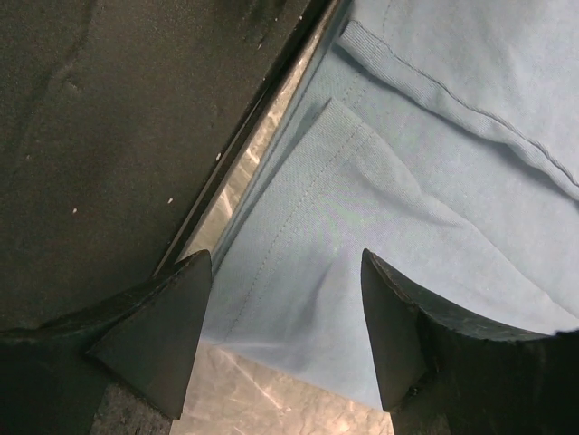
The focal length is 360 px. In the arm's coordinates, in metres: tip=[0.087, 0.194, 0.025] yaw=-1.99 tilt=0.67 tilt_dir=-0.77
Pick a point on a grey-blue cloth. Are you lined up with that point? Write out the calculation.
Grey-blue cloth: pixel (384, 163)
Spot straight below the gripper: (275, 244)
Error right in the image: about 0.054 m
Error up in the image: about 0.036 m
Image right, in the arm's axes = (cos(yaw), sin(yaw)) = (cos(-1.99), sin(-1.99)) = (-0.407, -0.913)
Image up, in the arm's axes = (-sin(yaw), cos(yaw)) = (0.913, -0.407)
Move = error right * image right + error up * image up = 0.054 * (-0.407, -0.913) + 0.036 * (0.913, -0.407) = (0.011, -0.064) m
Target = tip + move = (0.087, 0.194) + (0.011, -0.064) = (0.098, 0.130) m
Length of the move = sqrt(0.011^2 + (-0.064)^2) = 0.065 m
Lined up (within 0.02 m)? 0.065 >= 0.02, so no
